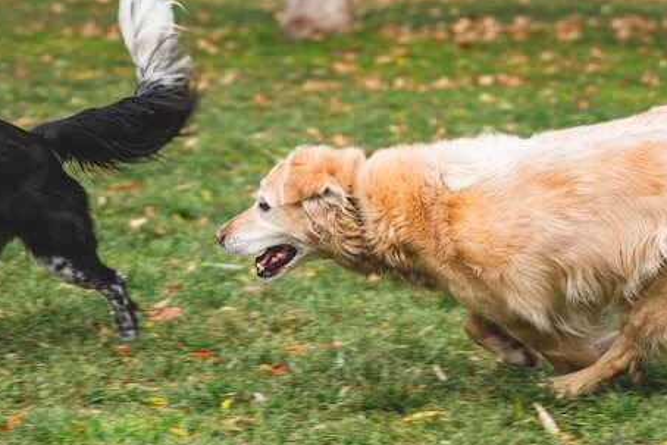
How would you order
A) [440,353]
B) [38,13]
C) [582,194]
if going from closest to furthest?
[582,194] < [440,353] < [38,13]

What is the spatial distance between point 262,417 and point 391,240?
861 mm

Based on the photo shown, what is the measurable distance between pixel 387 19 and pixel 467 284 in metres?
13.8

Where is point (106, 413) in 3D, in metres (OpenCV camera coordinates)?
(-0.86, 0.73, 5.41)

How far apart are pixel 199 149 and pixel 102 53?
5.35m

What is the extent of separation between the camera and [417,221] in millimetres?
5576

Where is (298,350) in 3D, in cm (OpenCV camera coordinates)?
(-16, 57, 640)

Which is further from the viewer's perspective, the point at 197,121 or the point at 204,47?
the point at 204,47

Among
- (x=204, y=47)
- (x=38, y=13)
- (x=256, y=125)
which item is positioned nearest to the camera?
(x=256, y=125)

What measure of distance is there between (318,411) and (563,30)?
13.0 m

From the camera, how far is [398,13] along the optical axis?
19653mm

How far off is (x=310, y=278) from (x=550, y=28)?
1103cm

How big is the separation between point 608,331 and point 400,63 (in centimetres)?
954

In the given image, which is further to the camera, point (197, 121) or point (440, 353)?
point (197, 121)

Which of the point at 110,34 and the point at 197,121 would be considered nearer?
the point at 197,121

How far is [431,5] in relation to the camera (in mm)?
20755

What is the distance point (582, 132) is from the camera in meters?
5.66

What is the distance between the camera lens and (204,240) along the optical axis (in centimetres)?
841

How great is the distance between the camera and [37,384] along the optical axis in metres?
5.81

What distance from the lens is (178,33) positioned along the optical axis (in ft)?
22.6

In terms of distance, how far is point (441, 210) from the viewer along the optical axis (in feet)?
18.2

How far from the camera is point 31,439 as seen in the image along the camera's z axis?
5067 mm

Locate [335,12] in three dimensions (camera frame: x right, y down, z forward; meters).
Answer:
(0.02, -2.54, 17.33)
